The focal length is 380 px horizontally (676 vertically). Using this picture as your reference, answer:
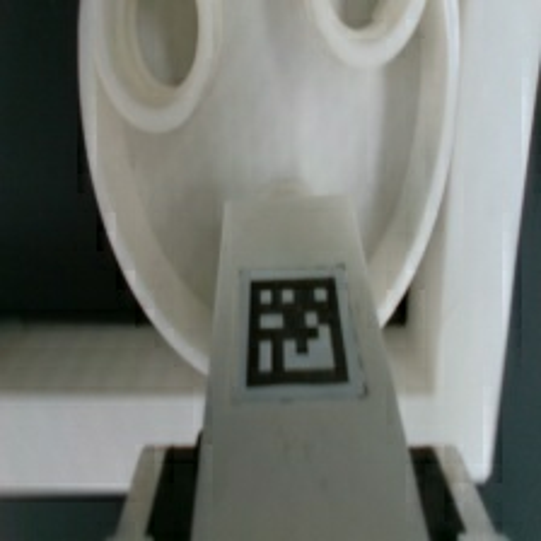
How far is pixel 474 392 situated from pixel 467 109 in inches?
1.89

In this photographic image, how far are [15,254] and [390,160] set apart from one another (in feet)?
0.448

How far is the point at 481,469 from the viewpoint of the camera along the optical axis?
112mm

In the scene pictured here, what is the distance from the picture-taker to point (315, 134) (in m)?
0.122

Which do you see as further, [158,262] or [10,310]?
[10,310]

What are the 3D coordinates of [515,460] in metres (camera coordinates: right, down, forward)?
(0.096, 0.043, 0.152)

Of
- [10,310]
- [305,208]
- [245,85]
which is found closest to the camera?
[305,208]

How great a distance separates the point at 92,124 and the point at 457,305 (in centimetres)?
10.9

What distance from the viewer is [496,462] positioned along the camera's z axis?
0.501 ft

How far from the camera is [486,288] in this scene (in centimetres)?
11.2

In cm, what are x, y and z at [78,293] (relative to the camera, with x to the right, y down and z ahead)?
(-7.4, 0.6, 14.5)

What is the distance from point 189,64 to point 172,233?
0.101ft

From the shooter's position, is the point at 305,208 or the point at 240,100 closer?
the point at 305,208

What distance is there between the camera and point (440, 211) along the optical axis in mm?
112

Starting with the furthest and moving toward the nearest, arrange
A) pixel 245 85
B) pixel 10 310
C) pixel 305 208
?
pixel 10 310
pixel 245 85
pixel 305 208

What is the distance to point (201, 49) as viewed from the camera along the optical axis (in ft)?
0.339

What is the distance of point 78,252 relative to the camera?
143 mm

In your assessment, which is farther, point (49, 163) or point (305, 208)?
point (49, 163)

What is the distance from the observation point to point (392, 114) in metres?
0.117

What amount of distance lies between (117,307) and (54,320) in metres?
0.024

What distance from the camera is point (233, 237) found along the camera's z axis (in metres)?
0.094

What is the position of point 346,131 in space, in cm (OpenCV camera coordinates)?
(2.3, -2.4, 12.0)

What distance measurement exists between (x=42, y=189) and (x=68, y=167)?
1.2 cm
